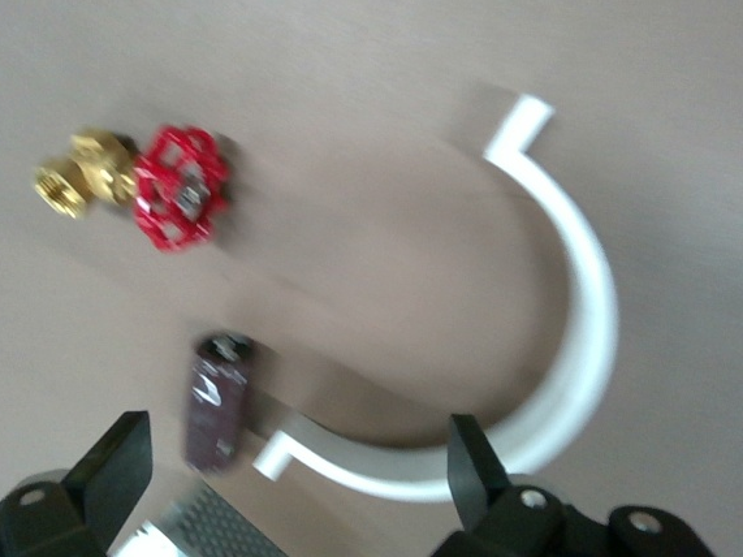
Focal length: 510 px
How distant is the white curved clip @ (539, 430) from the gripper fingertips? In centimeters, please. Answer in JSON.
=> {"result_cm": 11}
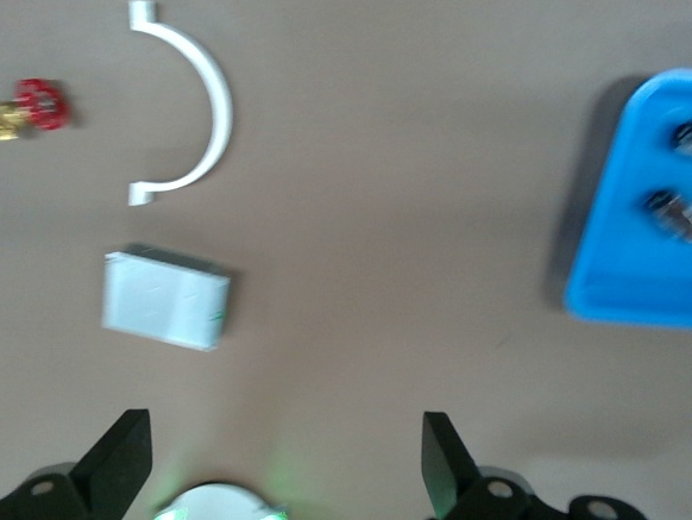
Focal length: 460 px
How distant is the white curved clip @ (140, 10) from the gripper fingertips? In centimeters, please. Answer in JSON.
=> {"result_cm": 42}
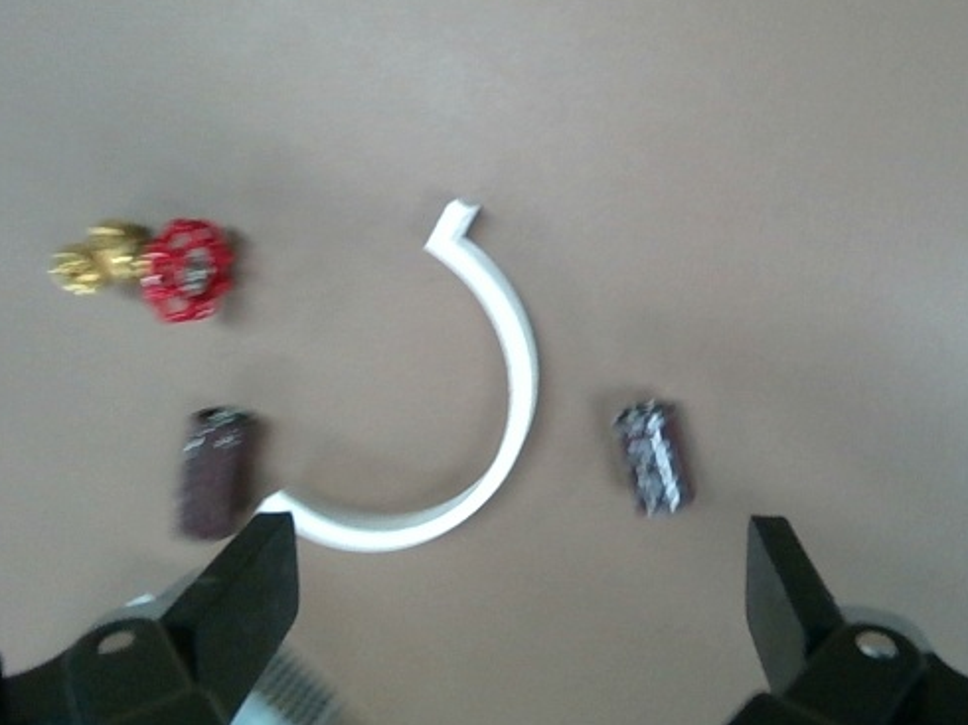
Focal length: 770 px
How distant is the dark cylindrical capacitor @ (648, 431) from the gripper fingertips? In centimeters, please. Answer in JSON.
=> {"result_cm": 21}
